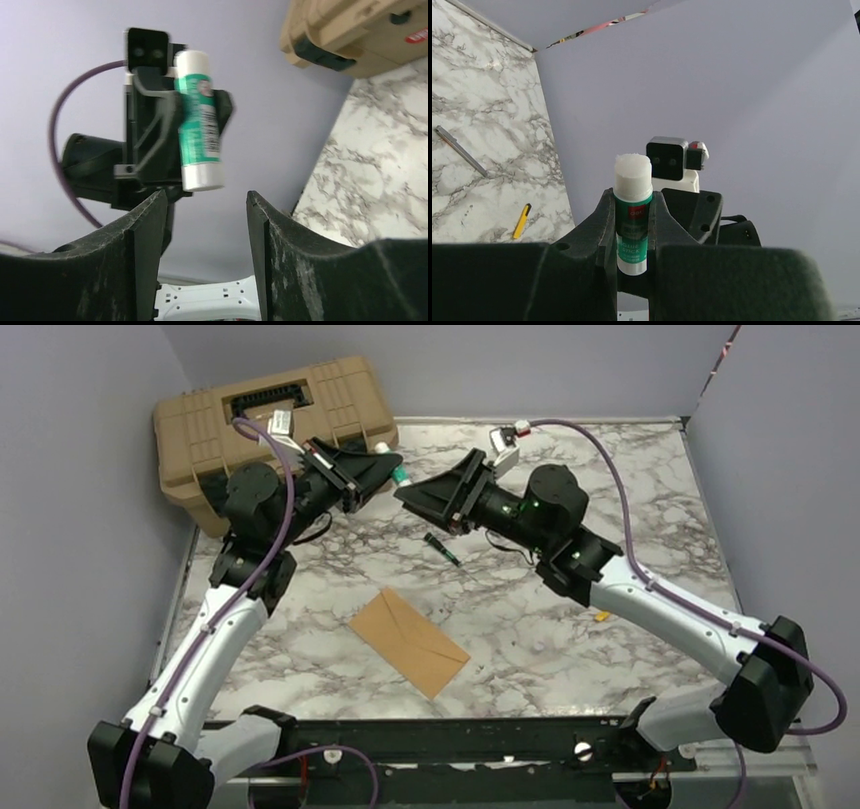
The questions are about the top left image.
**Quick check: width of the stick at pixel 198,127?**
Around 0.017 m.

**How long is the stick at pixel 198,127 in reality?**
Around 0.075 m.

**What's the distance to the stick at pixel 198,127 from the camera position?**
Around 0.129 m.

